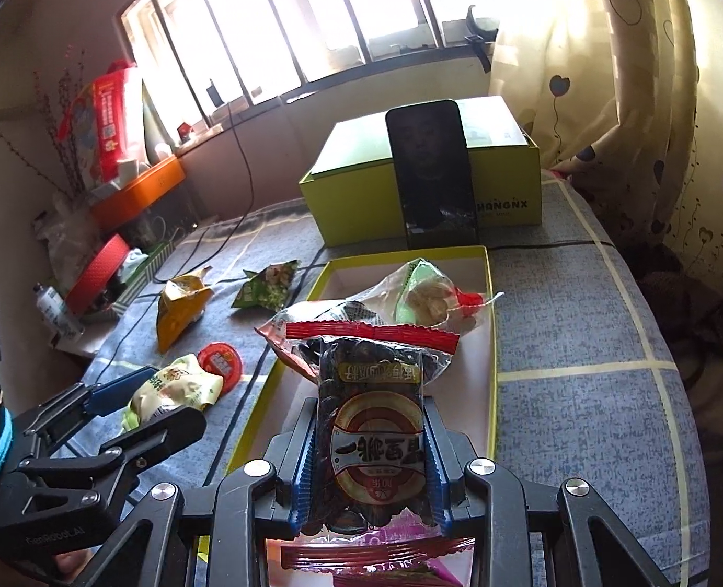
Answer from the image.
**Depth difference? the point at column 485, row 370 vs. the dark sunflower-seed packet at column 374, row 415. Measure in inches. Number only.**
4.3

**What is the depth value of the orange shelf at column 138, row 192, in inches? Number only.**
23.2

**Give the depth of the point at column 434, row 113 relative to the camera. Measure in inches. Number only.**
11.0

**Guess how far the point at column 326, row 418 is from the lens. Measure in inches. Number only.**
3.9

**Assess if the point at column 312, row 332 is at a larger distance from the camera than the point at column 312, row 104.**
No

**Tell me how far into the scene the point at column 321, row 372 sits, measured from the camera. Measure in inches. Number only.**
4.2

